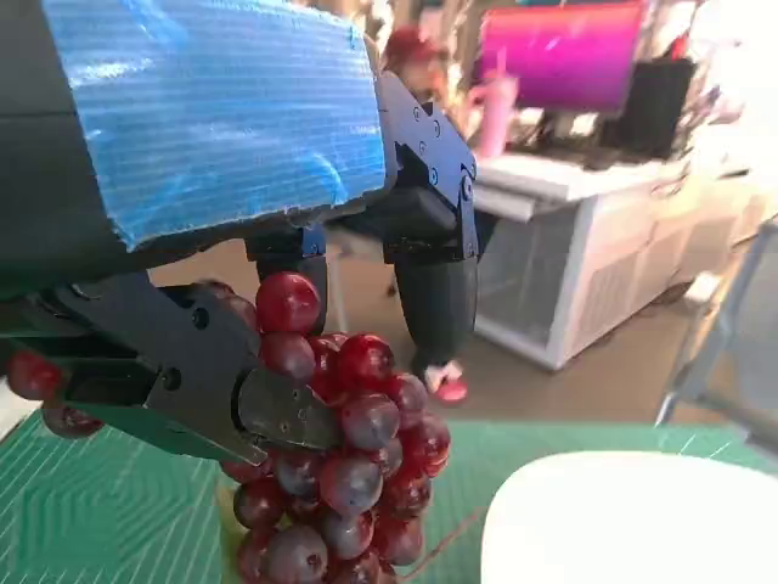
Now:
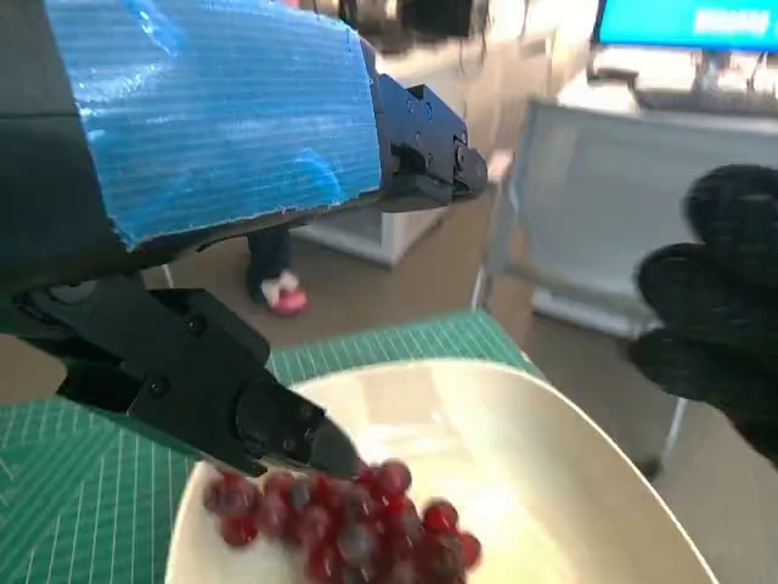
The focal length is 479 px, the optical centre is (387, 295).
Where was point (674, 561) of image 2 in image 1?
out of view
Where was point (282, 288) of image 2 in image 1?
[445, 376]
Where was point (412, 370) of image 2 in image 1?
[680, 465]
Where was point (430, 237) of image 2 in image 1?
[600, 351]
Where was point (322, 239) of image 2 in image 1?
[486, 333]
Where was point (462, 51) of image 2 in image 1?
[662, 172]
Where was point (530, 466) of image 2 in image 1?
out of view
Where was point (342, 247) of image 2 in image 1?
[504, 345]
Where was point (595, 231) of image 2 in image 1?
out of view
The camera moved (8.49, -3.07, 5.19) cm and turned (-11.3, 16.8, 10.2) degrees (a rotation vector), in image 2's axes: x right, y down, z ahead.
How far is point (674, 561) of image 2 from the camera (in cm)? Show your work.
In image 1: out of view, so can't triangulate
Depth by eye: about 22.6 cm
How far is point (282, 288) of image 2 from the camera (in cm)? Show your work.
In image 1: (445, 376)
Lens distortion: small
Without the rotation = (445, 376) rotated by (11.3, -16.8, -10.2) degrees = (309, 282)
Parallax in x = 309 - 282 = 27 px
Pixels from centre = 309 - 387 = -78 px
Depth = (focal length * move right - pixels from centre * move ahead) / parallax = (479 * 8.49 - (-78) * 5.19) / 27 = (4066.71 - (-404.82)) / 27 = 4471.53 / 27 = 165.6 cm
